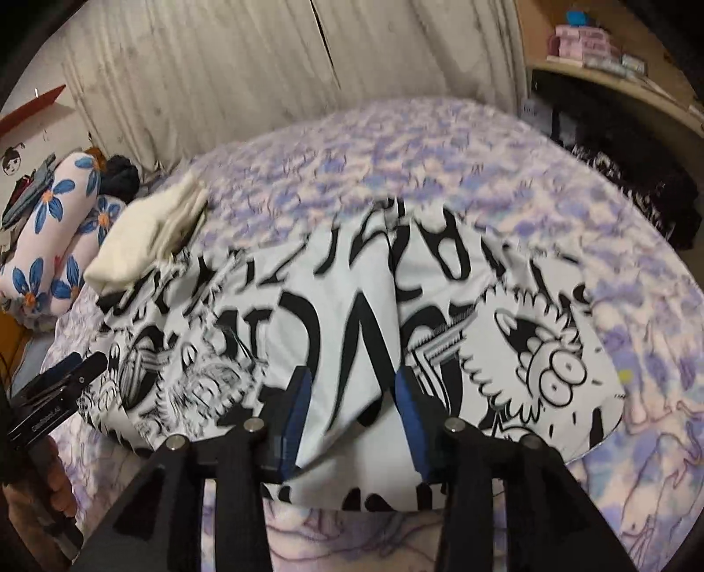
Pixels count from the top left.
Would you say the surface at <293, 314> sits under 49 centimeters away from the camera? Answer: yes
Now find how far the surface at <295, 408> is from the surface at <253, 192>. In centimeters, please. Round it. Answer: around 56 centimeters
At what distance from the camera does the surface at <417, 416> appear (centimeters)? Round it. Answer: around 8 centimeters
